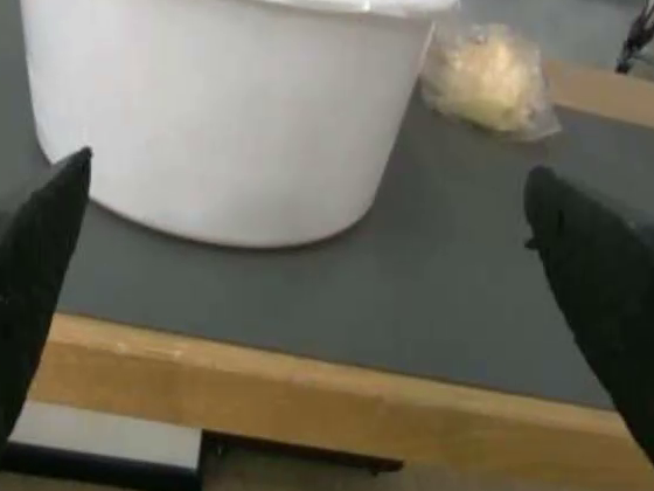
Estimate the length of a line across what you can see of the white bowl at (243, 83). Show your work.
Physical size ≈ 17.6 cm
Edges: (22, 22), (399, 126)
Apparent size = √((399 - 22)² + (126 - 22)²) = 391 px
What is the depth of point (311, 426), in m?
0.211
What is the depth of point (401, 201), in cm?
33.5
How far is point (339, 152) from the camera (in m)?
0.255
